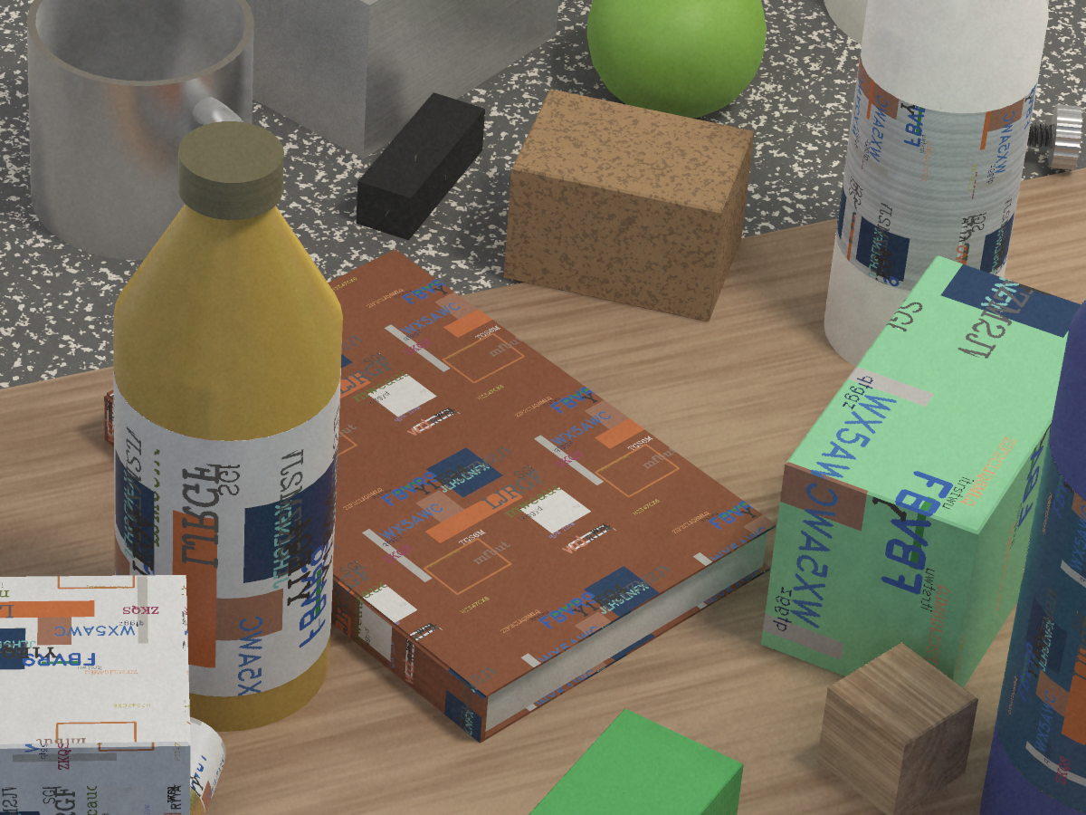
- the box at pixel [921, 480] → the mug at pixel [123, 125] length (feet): 1
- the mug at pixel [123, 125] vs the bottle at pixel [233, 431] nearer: bottle
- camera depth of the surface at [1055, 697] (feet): 4
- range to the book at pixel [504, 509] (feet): 4
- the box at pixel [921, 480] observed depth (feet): 4
